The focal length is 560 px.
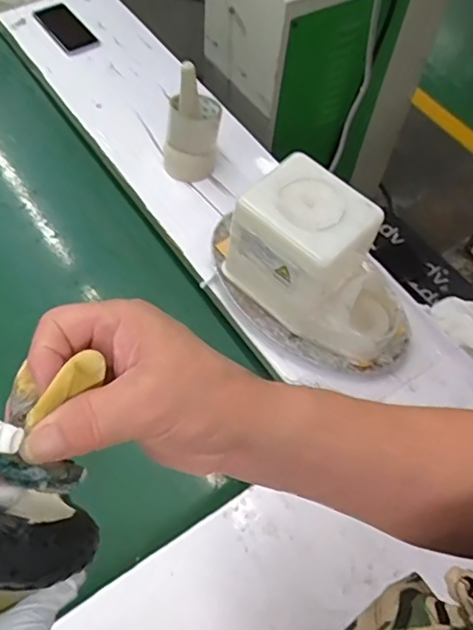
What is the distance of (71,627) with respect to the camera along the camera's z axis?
59.3 centimetres

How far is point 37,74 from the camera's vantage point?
112.4cm

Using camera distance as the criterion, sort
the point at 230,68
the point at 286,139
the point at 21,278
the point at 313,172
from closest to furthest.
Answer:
the point at 313,172 < the point at 21,278 < the point at 230,68 < the point at 286,139

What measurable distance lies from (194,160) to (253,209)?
0.28 m

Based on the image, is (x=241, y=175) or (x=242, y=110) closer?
(x=241, y=175)

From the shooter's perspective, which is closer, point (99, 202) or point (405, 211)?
point (99, 202)

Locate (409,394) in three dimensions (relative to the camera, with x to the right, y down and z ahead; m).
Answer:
(0.233, 0.107, 0.764)

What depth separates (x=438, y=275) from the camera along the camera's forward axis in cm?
100.0

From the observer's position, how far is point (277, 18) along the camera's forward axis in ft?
3.65

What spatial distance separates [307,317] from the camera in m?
0.74

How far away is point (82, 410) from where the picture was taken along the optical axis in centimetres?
25.1

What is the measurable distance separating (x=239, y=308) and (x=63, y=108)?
0.56 meters

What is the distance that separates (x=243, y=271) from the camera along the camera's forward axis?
78.6 centimetres

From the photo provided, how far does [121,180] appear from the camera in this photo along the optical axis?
3.180 ft

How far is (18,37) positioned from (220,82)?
46.7 cm

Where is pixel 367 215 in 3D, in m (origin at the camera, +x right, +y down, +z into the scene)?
(0.161, -0.123, 0.704)

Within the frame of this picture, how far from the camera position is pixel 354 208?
70.2 centimetres

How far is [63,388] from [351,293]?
1.739ft

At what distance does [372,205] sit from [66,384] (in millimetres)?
544

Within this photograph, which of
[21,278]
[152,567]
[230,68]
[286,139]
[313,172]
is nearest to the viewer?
[152,567]

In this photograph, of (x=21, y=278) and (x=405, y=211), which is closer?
(x=21, y=278)

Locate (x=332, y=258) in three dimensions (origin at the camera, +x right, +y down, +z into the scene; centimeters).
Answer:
(11.4, -6.7, 67.4)

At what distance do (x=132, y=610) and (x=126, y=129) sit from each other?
2.567ft
